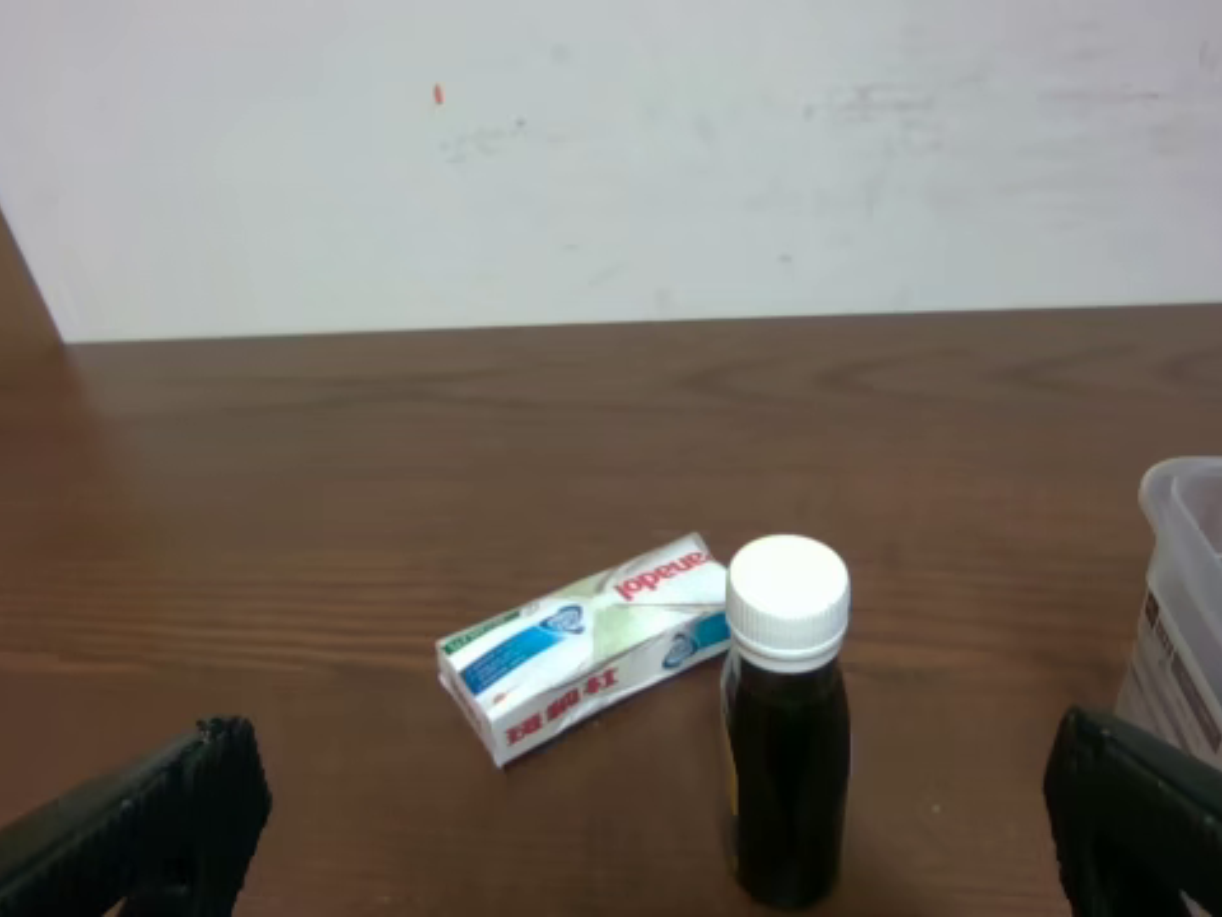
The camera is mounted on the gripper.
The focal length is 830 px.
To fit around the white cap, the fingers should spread 2.8 centimetres.
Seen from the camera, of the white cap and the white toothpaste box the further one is the white toothpaste box.
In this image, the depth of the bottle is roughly 20.0 centimetres.
